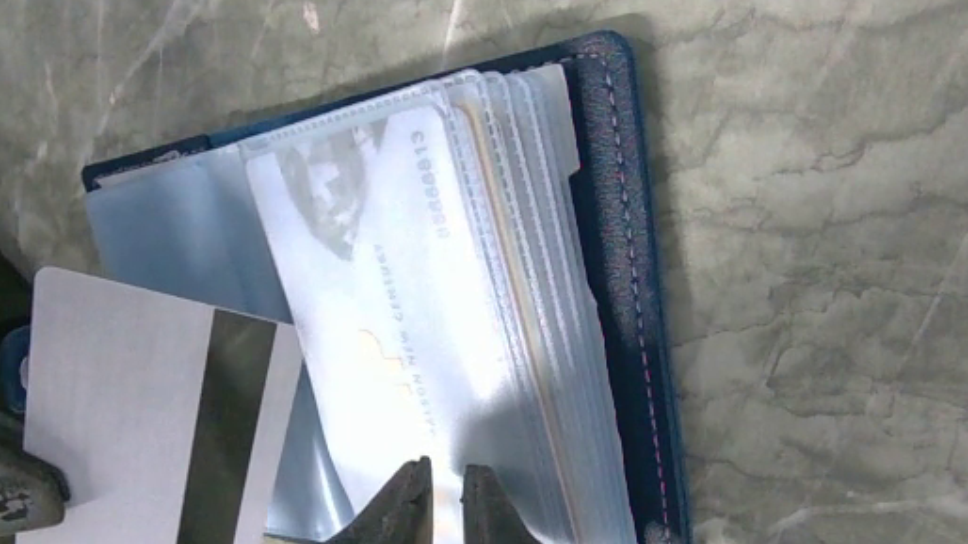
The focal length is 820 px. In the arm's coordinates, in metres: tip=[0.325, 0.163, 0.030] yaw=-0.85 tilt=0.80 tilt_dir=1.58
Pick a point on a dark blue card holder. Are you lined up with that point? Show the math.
Dark blue card holder: pixel (614, 217)
Spot straight below the gripper: (515, 439)
Error right in the picture ≈ 0.022 m
Error up in the picture ≈ 0.048 m
Picture right, in the arm's axes = (cos(yaw), sin(yaw)) = (cos(-0.85), sin(-0.85)) = (0.660, -0.751)
Picture up, in the arm's axes = (-sin(yaw), cos(yaw)) = (0.751, 0.660)
Move = error right × picture right + error up × picture up = 0.022 × (0.660, -0.751) + 0.048 × (0.751, 0.660) = (0.051, 0.015) m
New position = tip + move = (0.325, 0.163) + (0.051, 0.015) = (0.376, 0.178) m
Distance to move = √(0.051² + 0.015²) = 0.053 m
Lined up (within 0.02 m)? 0.053 ≥ 0.02, so no
